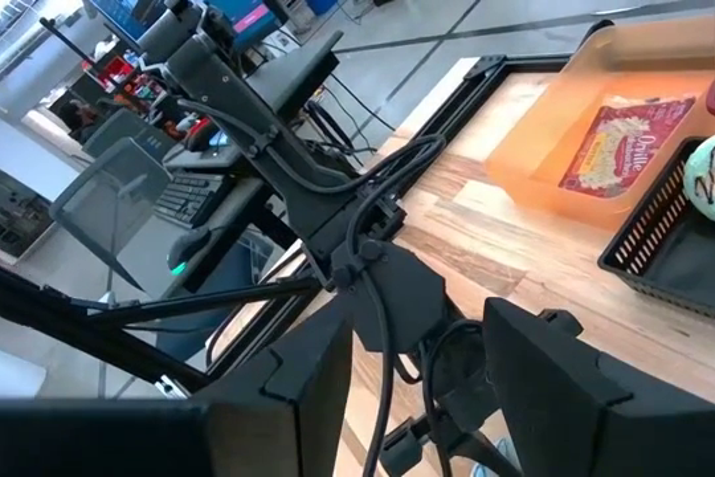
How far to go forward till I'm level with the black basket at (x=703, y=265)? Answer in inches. 9.6
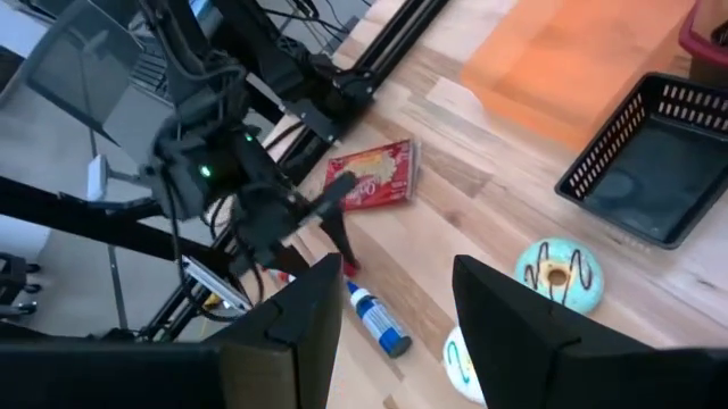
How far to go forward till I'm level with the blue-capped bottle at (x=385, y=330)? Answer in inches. 10.7
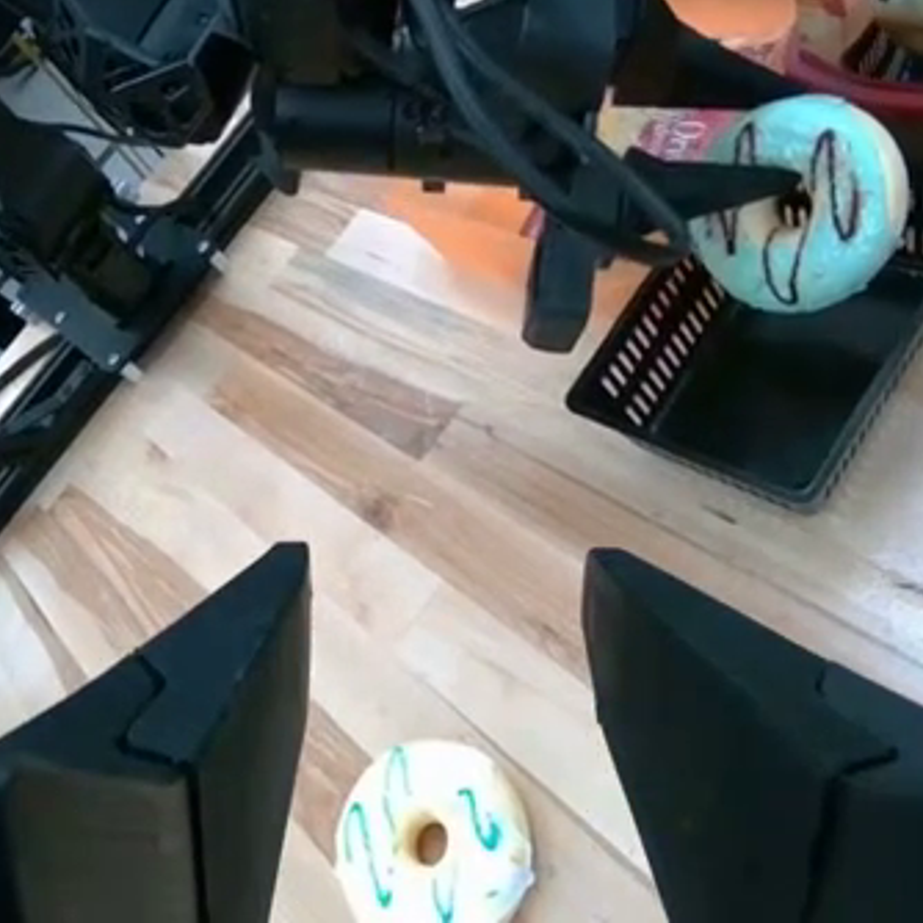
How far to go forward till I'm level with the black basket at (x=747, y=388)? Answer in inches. 11.7
